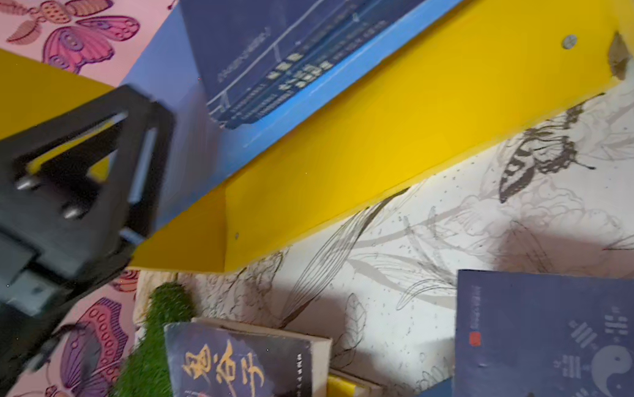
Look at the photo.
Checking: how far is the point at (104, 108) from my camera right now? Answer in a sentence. In camera coordinates, the point at (104, 108) has a depth of 9.3 in.
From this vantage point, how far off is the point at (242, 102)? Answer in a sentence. The estimated depth of the point at (242, 102) from the camera is 9.3 in.
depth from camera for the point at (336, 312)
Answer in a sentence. From the look of it, the point at (336, 312) is 15.6 in from the camera.
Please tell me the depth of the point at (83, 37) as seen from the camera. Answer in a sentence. The camera's distance to the point at (83, 37) comes out to 26.3 in.
